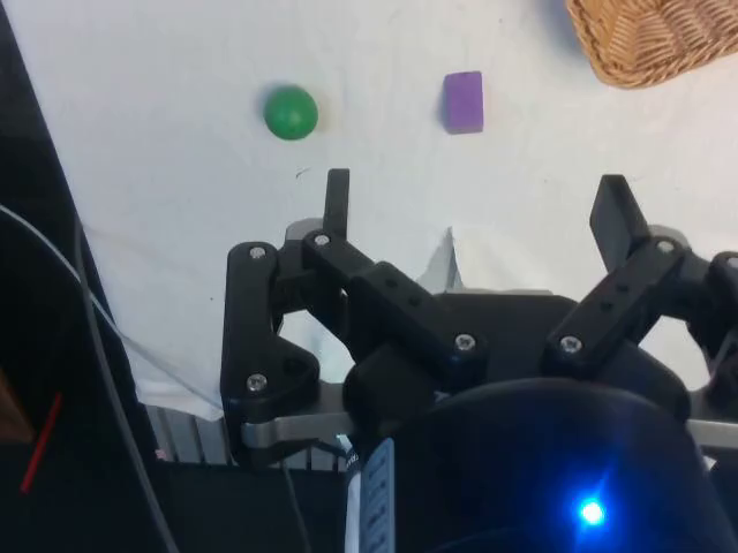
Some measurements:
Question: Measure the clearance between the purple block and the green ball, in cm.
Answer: 10

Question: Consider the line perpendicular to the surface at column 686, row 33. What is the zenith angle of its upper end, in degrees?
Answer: 44

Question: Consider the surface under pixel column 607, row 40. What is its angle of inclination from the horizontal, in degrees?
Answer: 46

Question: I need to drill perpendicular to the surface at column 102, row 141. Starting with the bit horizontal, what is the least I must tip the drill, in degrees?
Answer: 90

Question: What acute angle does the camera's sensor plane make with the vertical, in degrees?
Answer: 43

